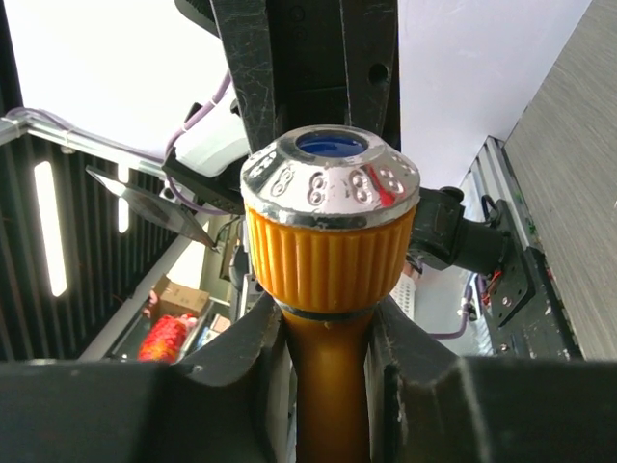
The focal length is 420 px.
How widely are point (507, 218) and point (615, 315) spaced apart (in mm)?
248

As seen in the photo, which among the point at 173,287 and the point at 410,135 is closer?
the point at 410,135

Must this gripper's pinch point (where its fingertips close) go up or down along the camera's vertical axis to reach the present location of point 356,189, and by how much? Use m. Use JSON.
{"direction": "up", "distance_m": 0.029}

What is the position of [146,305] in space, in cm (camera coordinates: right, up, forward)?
(-175.9, -80.6, 464.7)

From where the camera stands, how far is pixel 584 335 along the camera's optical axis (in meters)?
0.33

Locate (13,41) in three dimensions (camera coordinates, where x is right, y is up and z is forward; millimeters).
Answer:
(-566, 364, 838)

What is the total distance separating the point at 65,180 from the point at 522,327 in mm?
3729

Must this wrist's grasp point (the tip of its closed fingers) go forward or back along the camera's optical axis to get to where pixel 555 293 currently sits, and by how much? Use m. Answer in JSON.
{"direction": "forward", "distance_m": 0.248}

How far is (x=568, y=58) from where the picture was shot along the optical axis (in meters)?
0.54

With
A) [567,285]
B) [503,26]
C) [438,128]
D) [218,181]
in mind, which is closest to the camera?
[567,285]

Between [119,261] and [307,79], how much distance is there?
4.75 m

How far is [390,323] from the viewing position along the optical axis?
98 millimetres

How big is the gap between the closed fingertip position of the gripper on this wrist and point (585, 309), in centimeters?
30.9

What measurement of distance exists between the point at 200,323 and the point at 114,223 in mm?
1395

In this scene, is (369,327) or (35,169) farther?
(35,169)

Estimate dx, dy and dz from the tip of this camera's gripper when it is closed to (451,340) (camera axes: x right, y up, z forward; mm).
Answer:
(204, -141, 448)

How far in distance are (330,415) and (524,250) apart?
440 millimetres

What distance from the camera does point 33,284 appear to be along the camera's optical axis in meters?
3.48

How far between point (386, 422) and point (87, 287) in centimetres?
464.9

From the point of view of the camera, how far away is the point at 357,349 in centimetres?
11.0

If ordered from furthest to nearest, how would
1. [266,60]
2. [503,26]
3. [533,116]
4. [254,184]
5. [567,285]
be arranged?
[503,26]
[533,116]
[567,285]
[266,60]
[254,184]

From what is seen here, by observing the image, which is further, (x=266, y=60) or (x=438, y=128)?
(x=438, y=128)

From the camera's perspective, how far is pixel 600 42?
0.47 m

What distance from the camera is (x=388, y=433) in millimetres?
72

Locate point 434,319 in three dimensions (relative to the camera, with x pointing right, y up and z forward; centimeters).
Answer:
(21.9, -15.3, 70.8)

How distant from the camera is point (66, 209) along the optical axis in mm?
3538

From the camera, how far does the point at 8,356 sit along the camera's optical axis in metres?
3.52
